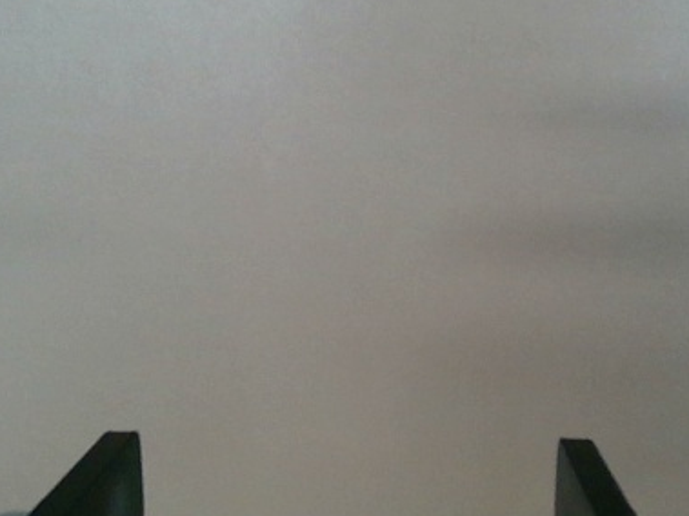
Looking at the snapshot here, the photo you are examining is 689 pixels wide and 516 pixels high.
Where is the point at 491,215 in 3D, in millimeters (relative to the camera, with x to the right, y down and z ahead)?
(122, -35, 575)

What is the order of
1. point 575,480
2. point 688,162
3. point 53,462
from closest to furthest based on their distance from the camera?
1. point 575,480
2. point 688,162
3. point 53,462

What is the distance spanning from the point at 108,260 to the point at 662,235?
0.467m

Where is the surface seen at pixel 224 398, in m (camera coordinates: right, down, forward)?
(-0.105, 0.124, 0.644)

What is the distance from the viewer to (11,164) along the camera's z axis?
59.7 cm

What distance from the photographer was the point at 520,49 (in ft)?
1.754

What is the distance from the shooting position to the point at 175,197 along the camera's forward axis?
593mm

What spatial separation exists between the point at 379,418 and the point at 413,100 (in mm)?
281

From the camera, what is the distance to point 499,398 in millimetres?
622

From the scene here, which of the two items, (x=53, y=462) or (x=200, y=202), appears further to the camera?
(x=53, y=462)

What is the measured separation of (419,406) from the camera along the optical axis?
63.0 centimetres

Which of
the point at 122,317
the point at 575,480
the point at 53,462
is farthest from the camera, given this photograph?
the point at 53,462

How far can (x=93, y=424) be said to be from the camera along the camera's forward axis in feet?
2.173

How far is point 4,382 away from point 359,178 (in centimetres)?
36.9

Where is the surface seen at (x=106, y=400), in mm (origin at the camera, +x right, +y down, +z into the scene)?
(-211, 126, 654)

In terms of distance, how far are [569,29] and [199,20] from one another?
29.1cm

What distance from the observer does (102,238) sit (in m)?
0.609

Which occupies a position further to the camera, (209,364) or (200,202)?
(209,364)

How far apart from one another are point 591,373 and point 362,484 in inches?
9.04

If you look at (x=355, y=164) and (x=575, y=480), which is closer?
(x=575, y=480)

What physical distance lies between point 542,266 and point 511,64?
6.66 inches

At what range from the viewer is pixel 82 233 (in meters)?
0.610

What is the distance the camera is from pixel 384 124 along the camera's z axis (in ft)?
1.839
